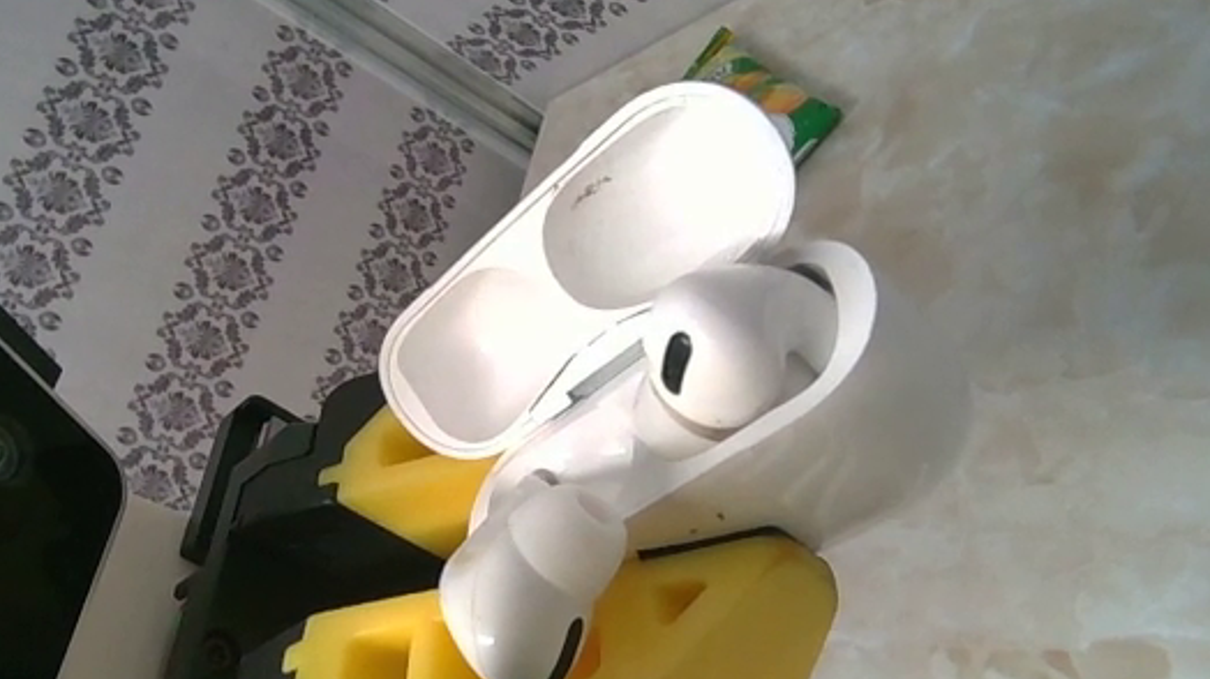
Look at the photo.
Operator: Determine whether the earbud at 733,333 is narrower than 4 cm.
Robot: yes
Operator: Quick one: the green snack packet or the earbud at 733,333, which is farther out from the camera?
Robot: The green snack packet.
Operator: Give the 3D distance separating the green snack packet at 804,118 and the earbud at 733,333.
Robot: Estimated: 47.9 cm.
